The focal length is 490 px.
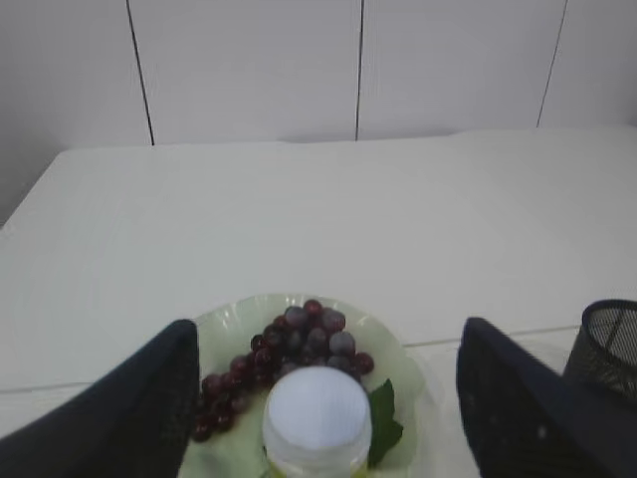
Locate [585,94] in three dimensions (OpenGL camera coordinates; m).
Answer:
(0.563, 0.271, -1.041)

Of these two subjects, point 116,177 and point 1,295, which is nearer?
point 1,295

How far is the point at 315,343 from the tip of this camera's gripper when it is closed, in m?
0.309

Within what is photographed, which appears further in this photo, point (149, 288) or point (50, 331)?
point (149, 288)

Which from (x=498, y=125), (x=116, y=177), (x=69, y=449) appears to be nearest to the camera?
(x=69, y=449)

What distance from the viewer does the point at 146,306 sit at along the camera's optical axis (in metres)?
0.545

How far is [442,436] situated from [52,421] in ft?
1.256

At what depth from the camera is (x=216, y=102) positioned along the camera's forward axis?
3.050ft

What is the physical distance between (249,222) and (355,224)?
153 millimetres

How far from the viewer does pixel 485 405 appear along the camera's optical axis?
3.98 inches

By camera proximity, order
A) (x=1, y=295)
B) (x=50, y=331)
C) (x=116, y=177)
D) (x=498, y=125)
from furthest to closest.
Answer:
(x=498, y=125) > (x=116, y=177) > (x=1, y=295) > (x=50, y=331)

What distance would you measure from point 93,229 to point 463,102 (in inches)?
28.98

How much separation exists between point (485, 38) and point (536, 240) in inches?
18.68

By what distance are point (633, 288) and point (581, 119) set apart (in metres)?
0.616

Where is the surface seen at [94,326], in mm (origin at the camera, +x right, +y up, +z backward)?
(-235, -108, -516)

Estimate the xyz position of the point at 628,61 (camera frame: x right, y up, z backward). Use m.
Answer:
(0.638, 0.332, -1.016)

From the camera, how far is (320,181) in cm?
82.5

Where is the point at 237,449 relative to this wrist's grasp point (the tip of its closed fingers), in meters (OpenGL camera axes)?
(-0.066, -0.140, -0.262)

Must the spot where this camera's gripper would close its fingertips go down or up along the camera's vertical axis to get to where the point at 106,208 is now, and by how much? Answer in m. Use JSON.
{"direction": "up", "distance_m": 0.056}

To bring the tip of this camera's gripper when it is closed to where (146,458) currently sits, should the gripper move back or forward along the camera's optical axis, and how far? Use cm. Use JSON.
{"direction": "back", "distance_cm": 3.2}

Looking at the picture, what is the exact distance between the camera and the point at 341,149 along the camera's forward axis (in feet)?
3.116

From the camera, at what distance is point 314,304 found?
0.441m

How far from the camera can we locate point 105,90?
890 millimetres

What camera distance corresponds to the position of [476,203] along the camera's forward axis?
2.474 ft

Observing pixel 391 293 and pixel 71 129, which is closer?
pixel 391 293

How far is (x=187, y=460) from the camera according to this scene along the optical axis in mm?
364

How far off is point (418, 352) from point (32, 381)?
0.362 meters
